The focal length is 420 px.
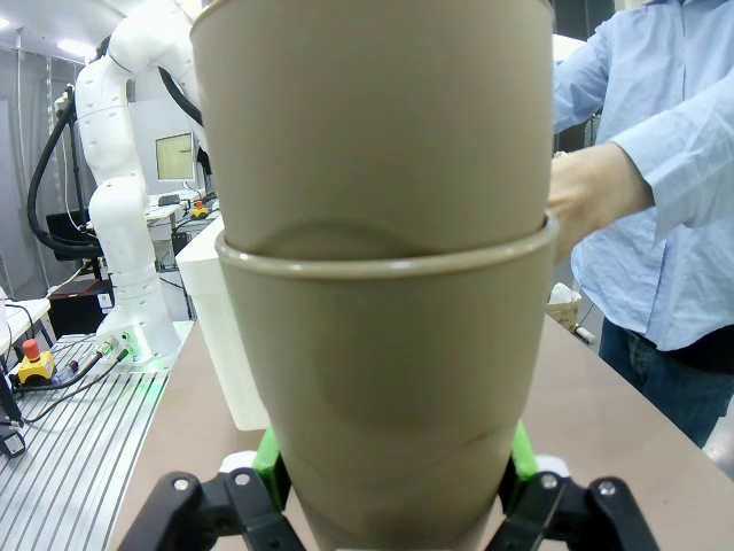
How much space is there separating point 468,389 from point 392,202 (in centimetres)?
3.6

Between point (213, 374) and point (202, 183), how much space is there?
2.89m

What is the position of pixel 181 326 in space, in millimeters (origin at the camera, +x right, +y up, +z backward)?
(-470, -99, -973)

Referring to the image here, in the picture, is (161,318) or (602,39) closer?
(602,39)

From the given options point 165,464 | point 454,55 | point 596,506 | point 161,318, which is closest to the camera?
point 454,55

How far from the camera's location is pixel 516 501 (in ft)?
0.32

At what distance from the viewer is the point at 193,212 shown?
7.717 ft

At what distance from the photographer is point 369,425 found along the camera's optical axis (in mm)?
72

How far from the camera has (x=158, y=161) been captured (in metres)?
2.90

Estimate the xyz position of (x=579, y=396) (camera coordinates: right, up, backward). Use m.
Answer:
(0.265, -0.135, -0.456)

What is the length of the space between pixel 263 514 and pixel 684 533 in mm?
383

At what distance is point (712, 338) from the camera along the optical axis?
0.45 m

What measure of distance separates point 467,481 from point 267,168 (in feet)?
0.25

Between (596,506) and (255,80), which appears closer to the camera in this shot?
(255,80)

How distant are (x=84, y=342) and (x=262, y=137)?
109.7 cm

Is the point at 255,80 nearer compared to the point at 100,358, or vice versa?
the point at 255,80

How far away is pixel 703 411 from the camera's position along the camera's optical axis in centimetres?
47.2

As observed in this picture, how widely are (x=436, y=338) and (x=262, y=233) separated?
3.2 centimetres

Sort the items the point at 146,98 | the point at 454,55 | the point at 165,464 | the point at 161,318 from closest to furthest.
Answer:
the point at 454,55 < the point at 165,464 < the point at 161,318 < the point at 146,98

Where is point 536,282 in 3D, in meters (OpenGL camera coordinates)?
(0.030, 0.001, -0.068)

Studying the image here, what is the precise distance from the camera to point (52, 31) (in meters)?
2.61

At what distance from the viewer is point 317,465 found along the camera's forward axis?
0.274ft

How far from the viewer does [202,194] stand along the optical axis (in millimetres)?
2959
